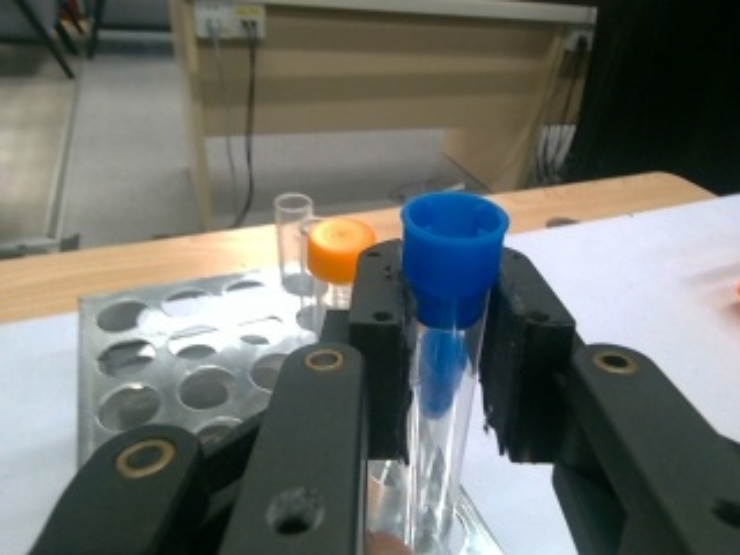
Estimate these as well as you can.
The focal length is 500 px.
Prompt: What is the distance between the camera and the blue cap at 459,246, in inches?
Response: ~3.4 inches

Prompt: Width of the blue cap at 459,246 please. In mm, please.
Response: ~17 millimeters

